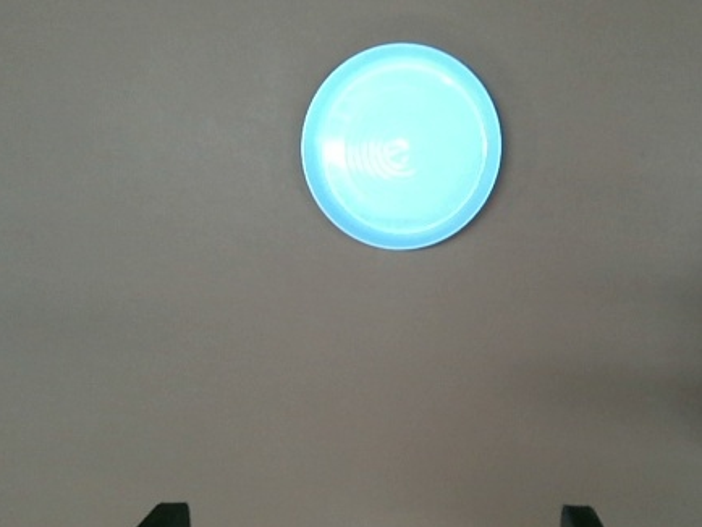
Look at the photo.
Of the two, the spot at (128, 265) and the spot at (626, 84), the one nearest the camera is the spot at (626, 84).
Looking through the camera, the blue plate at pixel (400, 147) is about 0.592 meters away.
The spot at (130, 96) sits 0.650 meters from the camera.
